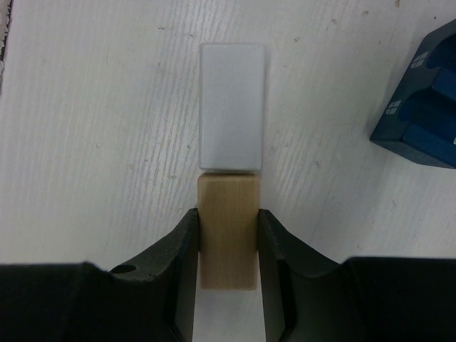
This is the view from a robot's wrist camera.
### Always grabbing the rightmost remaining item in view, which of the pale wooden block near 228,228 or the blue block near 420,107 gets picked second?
the pale wooden block

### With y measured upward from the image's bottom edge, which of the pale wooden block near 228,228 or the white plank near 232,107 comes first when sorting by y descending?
the white plank

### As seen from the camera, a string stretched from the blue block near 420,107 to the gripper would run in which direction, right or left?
left

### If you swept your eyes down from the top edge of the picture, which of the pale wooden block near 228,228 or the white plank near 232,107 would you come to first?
the white plank

